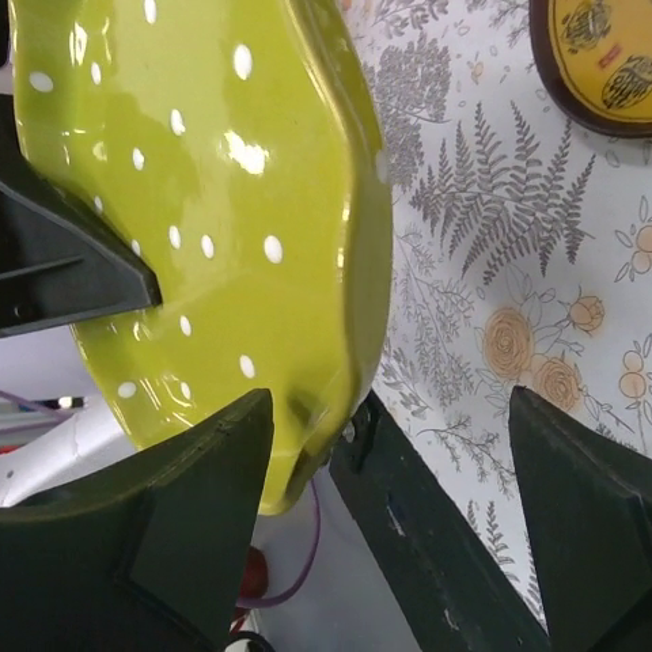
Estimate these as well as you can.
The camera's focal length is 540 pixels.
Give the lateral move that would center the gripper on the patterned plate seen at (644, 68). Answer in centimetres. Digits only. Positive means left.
-10.0
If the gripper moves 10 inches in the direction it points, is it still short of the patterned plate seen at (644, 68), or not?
No.
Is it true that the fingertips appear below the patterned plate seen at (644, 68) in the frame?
Yes.
